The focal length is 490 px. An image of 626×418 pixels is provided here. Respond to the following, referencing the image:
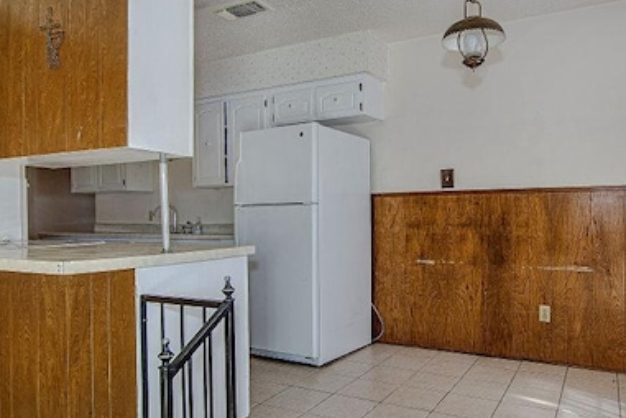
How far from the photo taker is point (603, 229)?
3020mm

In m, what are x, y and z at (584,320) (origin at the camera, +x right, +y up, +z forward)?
(1.83, -0.75, 3.07)

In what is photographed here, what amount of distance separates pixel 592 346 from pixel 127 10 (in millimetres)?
3255

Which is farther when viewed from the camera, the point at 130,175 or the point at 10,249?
the point at 130,175

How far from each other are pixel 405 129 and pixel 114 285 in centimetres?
263

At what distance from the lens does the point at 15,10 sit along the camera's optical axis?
7.55ft

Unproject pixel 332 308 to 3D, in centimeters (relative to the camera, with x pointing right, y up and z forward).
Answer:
(16, -71, 349)

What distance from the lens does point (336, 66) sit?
388cm

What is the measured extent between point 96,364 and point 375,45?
2.94 meters

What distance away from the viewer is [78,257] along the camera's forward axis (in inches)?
74.4

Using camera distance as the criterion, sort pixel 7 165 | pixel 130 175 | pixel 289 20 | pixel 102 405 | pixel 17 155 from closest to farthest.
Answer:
pixel 102 405 → pixel 17 155 → pixel 7 165 → pixel 289 20 → pixel 130 175

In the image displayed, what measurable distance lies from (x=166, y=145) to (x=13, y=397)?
1251mm

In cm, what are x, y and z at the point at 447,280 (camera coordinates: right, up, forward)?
(104, -55, 361)

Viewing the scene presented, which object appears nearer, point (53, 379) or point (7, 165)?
point (53, 379)

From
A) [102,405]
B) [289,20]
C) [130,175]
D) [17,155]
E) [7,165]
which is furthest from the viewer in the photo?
[130,175]

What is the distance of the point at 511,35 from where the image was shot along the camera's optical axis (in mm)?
3365

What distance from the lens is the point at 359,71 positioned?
3.75 m

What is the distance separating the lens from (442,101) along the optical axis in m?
3.69

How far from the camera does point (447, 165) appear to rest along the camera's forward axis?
3668mm

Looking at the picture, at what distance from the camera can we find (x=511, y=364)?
10.6ft

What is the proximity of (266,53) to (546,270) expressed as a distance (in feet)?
9.38

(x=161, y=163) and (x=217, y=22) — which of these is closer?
(x=161, y=163)

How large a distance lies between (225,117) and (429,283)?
2.34m
